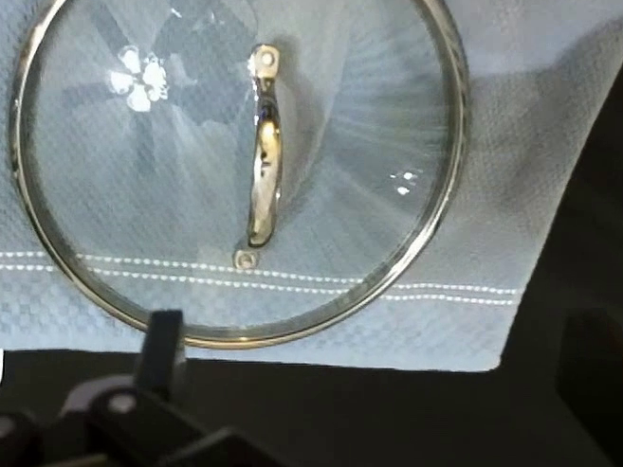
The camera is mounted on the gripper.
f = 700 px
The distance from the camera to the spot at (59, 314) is 40.9 centimeters.
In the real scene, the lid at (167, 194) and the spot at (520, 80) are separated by 21.8 centimeters, point to point.
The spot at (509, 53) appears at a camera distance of 42.1 centimeters.
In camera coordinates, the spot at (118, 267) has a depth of 40.8 centimeters.
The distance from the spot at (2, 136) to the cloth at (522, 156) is 30.9 centimeters.
